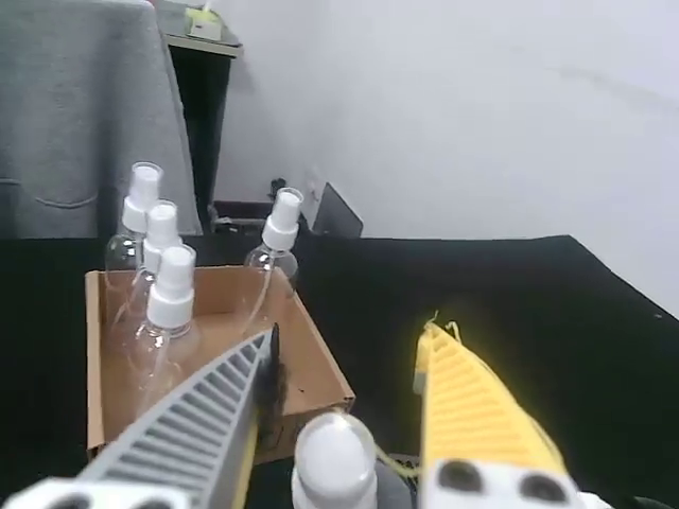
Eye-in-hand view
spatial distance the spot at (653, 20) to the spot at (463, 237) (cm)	47.8
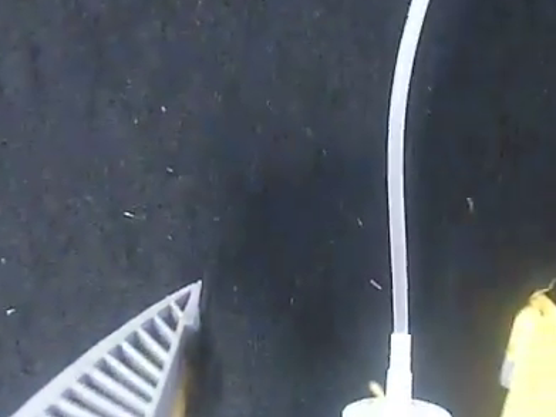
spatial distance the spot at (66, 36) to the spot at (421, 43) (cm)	8.5
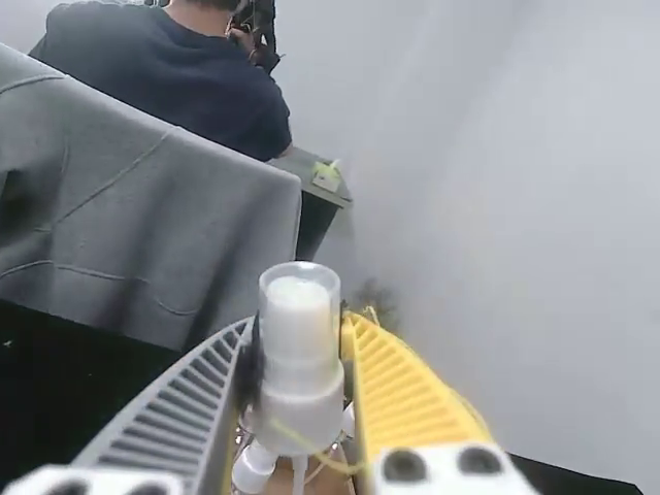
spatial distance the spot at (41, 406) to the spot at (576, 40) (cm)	127.0
